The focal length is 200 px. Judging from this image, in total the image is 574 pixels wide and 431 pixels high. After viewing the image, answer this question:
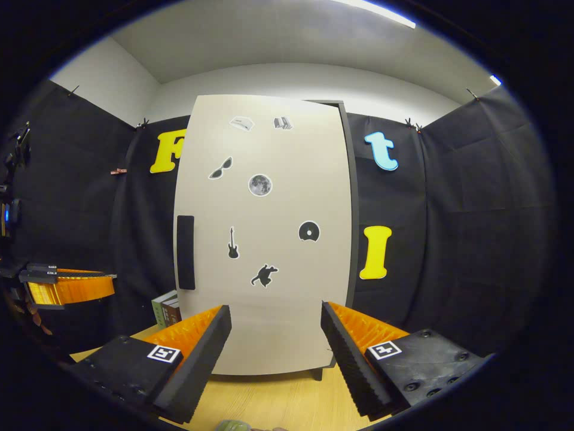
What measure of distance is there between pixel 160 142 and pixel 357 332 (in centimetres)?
126.6

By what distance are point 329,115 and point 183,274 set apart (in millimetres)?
506

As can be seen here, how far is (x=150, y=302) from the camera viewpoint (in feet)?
2.386

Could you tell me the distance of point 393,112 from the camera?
3.599 ft

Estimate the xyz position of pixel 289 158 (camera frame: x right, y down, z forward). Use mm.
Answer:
(6, -131, 375)

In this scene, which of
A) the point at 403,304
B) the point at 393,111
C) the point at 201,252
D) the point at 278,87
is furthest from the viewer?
the point at 278,87

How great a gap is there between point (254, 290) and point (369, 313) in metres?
0.813

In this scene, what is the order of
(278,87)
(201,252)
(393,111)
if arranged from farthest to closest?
1. (278,87)
2. (393,111)
3. (201,252)

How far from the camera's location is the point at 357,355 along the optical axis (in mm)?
67

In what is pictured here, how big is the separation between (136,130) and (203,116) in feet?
3.690

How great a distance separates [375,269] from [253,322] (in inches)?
28.47

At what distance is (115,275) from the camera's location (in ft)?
2.344

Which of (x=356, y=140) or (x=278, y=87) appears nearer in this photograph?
(x=356, y=140)

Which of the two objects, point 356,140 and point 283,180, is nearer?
point 283,180

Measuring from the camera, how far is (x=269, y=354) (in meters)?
0.317

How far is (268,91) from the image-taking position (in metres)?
1.287

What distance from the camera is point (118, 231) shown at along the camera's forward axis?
0.786 metres

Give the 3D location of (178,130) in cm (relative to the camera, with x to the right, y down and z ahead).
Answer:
(-62.8, -58.2, 90.0)

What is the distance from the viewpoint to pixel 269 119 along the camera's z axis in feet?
1.255

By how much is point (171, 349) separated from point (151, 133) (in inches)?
53.61

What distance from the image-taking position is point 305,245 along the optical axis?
14.02 inches

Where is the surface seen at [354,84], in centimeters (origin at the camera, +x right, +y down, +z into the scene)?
(62.3, -130.8, 124.1)

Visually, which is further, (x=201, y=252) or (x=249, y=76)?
(x=249, y=76)
